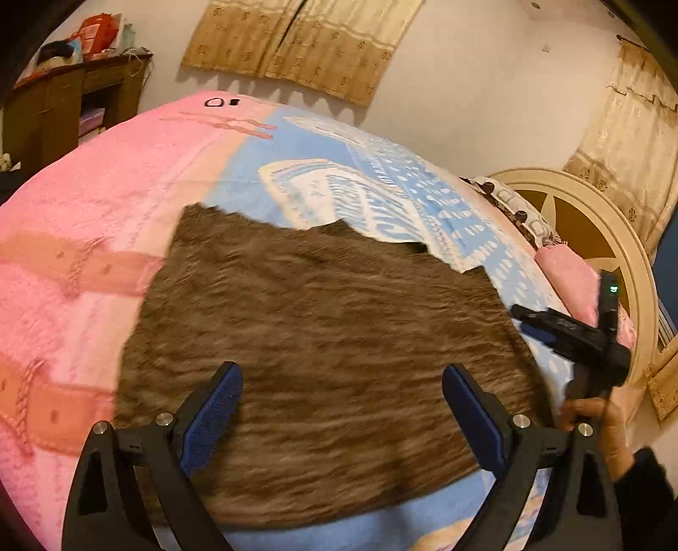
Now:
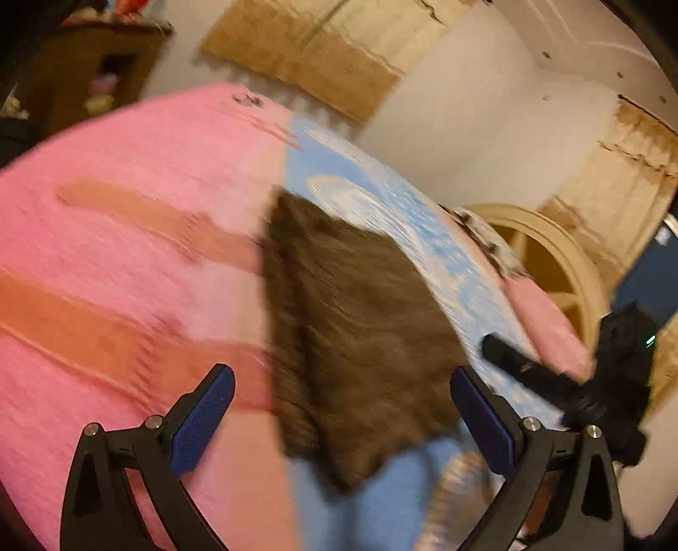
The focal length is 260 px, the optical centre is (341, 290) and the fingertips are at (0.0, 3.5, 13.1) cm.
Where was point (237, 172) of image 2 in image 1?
[160, 182]
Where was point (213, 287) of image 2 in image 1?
[84, 321]
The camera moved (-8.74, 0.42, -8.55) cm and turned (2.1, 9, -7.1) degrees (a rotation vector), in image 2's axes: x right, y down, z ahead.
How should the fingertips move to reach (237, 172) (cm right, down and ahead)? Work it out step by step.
Match in image 1: (160, 182)
Lens distortion: too large to triangulate
Depth ≈ 27.0 cm
Right of the camera ≈ -12.5 cm
Down from the camera ≈ -14.1 cm
From the fingertips = (right, down, depth) - fingertips = (-12.5, -14.1, 27.0) - (0.0, 3.5, 13.1) = (-12.5, -17.6, 13.9) cm
Between the fingers? no
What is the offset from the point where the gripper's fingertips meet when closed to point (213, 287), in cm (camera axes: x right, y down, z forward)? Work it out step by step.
Match in image 1: (84, 321)
Lens distortion: too large to triangulate
Depth ≈ 15.7 cm
Right of the camera ≈ -8.4 cm
Down from the camera ≈ -0.2 cm
From the fingertips = (right, down, depth) - fingertips = (-8.4, -0.2, 15.7) - (0.0, 3.5, 13.1) = (-8.4, -3.7, 2.6) cm
Between the fingers? no
